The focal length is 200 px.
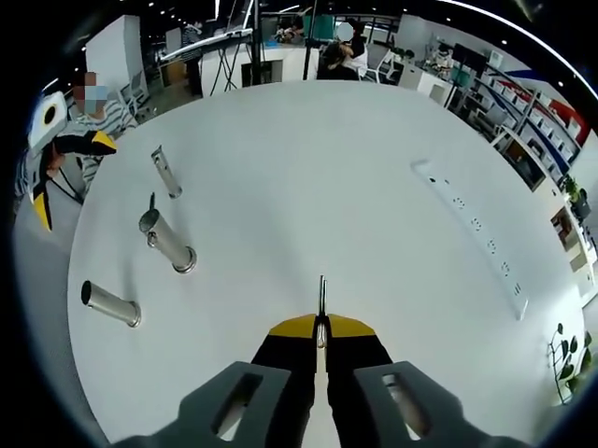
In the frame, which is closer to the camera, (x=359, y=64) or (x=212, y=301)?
(x=212, y=301)

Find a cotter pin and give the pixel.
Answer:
(322, 299)

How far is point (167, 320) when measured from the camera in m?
0.12

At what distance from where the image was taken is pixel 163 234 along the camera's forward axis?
0.11 metres

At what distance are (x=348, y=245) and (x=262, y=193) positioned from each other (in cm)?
10.5

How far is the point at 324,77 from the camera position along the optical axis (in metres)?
1.71

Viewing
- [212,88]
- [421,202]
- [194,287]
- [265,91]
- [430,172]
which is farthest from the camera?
[212,88]

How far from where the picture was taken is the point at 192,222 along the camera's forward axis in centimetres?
17.7

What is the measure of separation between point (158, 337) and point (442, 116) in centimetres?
84.0

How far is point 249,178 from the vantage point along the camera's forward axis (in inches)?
8.49

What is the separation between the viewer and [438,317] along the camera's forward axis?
14.4 centimetres

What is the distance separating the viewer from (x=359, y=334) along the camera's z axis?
0.270 feet

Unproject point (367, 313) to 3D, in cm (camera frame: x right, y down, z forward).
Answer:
(4.6, 6.9, 14.6)

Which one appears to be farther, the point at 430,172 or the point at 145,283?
the point at 430,172

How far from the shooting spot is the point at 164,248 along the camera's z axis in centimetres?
11.7

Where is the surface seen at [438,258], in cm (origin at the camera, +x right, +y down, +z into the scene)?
(13.7, 3.2, 18.0)

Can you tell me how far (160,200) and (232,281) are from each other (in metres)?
0.15

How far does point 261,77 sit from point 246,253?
2.70 meters
